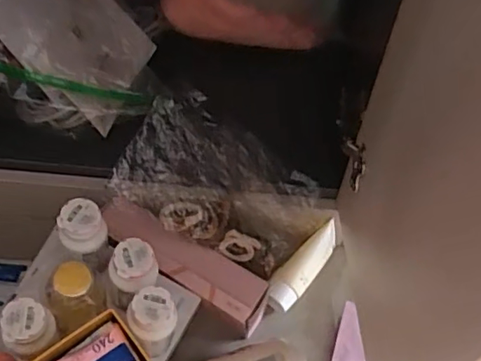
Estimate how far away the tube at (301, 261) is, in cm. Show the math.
Opposite edges: (339, 226), (268, 308)
Physical size ~ 13.7 cm
Apparent size = sqrt((339 - 268)**2 + (308 - 226)**2) = 108 px
Focal length ~ 550 px
Depth = focal length * physical size / apparent size = 550 * 13.7 / 108 = 69.8 cm
